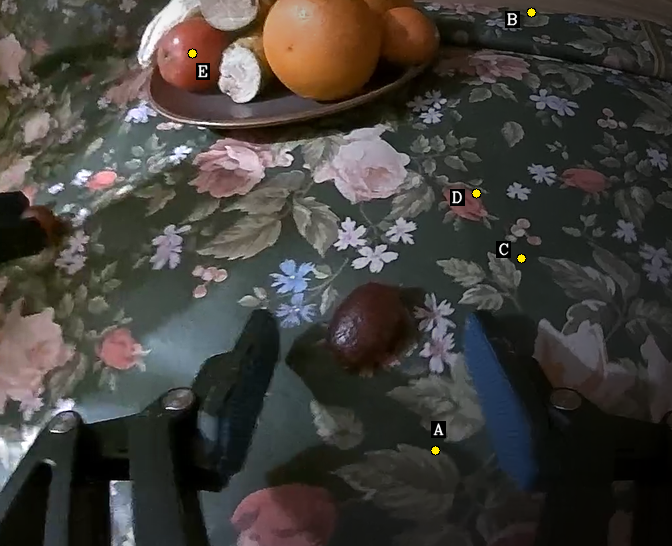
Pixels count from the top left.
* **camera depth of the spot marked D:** 0.162 m
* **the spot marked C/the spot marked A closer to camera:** the spot marked A
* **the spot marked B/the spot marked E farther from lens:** the spot marked B
